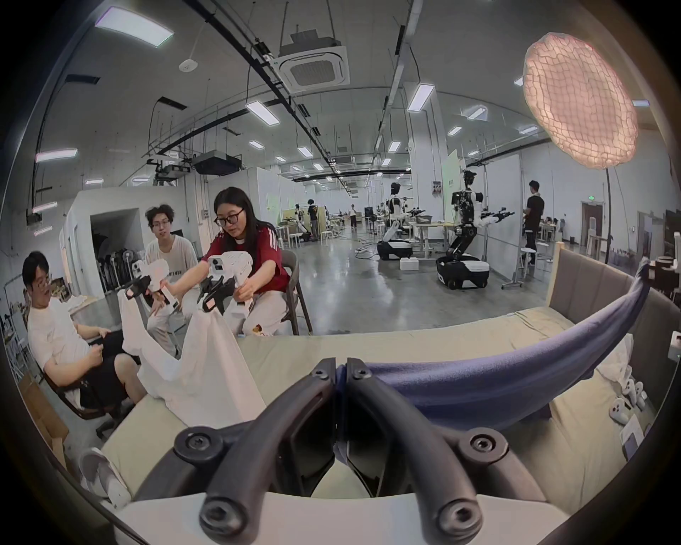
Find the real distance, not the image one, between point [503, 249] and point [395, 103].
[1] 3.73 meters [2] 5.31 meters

[2] 5.31 meters

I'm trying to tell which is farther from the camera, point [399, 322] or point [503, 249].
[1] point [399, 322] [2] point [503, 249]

[2] point [503, 249]

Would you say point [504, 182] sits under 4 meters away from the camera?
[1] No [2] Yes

[2] Yes

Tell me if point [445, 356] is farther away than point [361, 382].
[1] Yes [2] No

[1] Yes

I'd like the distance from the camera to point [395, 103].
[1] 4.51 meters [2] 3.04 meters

[1] 4.51 meters

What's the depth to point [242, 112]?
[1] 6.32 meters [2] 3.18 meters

[2] 3.18 meters

